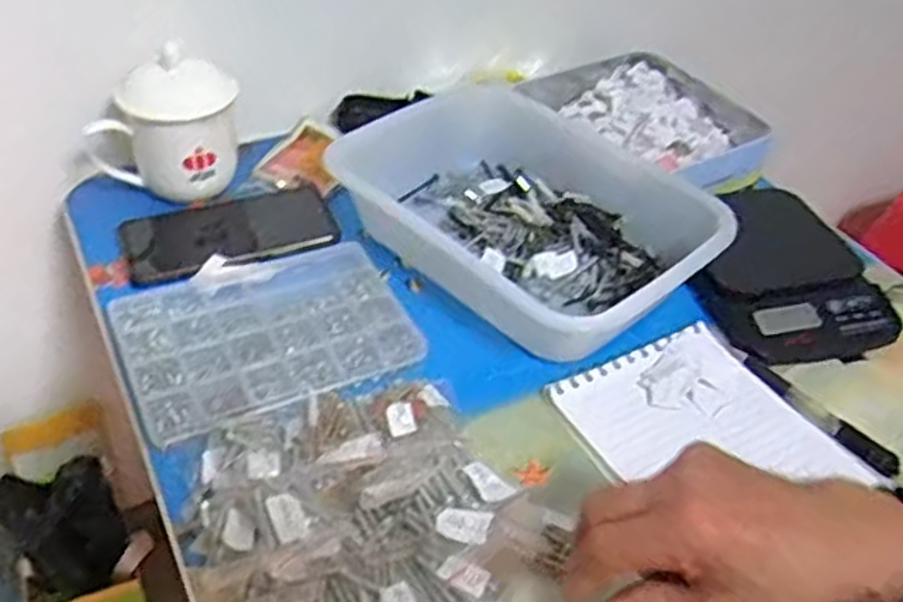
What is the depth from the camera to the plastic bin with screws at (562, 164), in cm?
70.3
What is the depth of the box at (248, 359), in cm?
63.0
